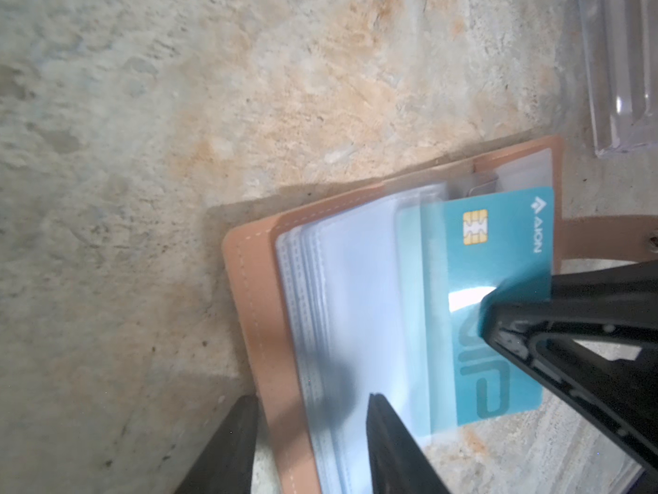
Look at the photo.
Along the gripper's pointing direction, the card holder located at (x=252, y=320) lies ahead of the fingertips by 0.7 centimetres.
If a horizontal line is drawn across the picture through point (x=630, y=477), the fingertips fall above it.
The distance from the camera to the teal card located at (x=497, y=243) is 10.8 centimetres.
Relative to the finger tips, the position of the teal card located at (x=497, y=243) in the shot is higher.
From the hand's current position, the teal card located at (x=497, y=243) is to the right.
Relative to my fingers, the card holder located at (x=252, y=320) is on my left.
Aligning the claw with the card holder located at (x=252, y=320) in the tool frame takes 1.7 centimetres left and 2.5 centimetres up.
